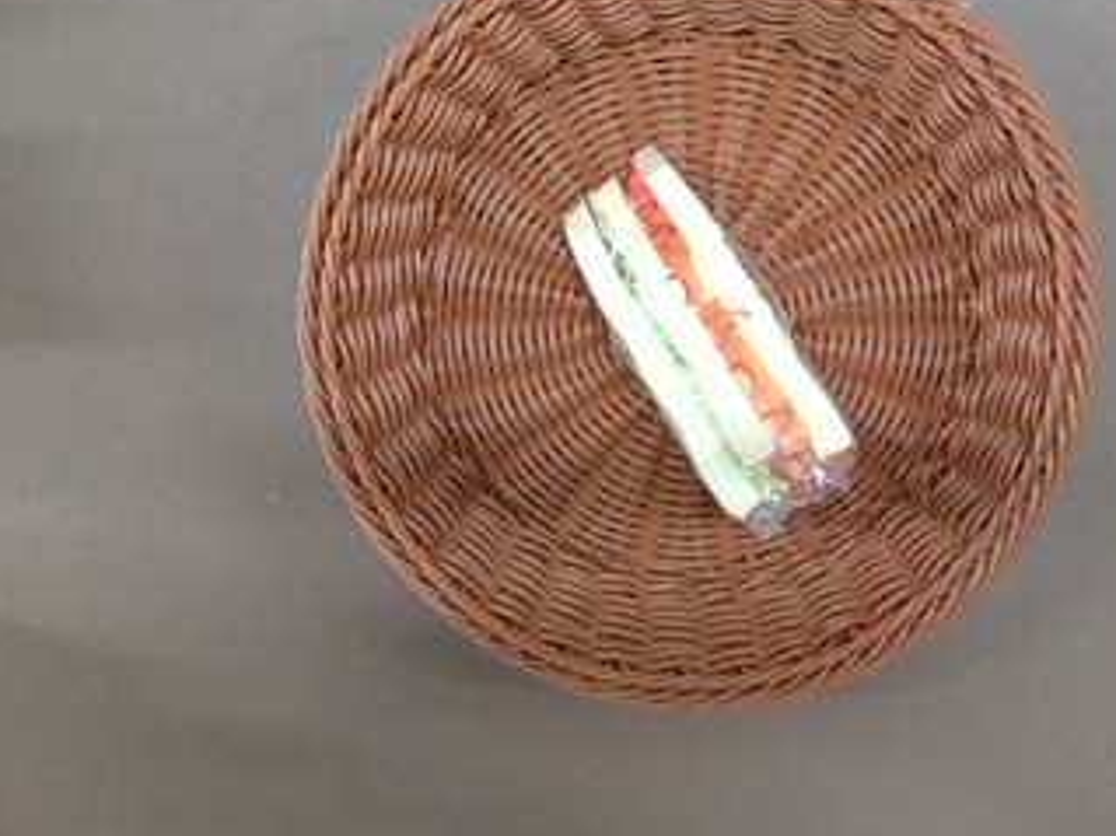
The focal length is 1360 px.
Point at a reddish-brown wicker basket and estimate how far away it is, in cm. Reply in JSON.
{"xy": [449, 418], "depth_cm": 54.9}
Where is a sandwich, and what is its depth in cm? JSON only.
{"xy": [711, 344], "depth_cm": 45.5}
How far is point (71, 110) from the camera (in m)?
0.538
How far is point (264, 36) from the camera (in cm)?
53.0
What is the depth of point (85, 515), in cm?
57.5
